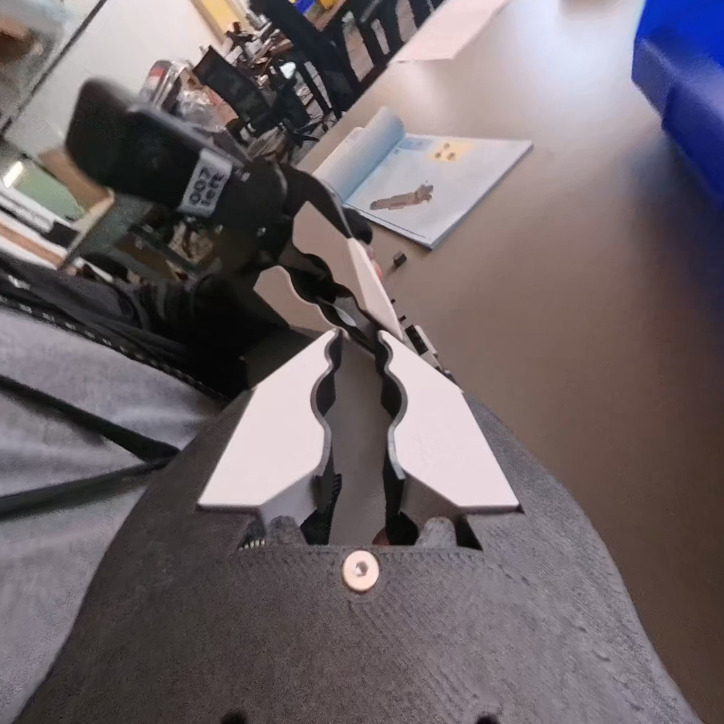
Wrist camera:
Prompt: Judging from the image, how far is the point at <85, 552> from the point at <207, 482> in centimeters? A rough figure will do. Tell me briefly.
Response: approx 17 cm

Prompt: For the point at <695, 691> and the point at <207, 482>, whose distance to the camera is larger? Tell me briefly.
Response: The point at <695, 691> is further.

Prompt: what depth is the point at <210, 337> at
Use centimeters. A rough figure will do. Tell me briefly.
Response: I'd say 37 cm.

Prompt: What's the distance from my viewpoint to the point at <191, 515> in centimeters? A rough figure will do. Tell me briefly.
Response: It's 6 cm away.

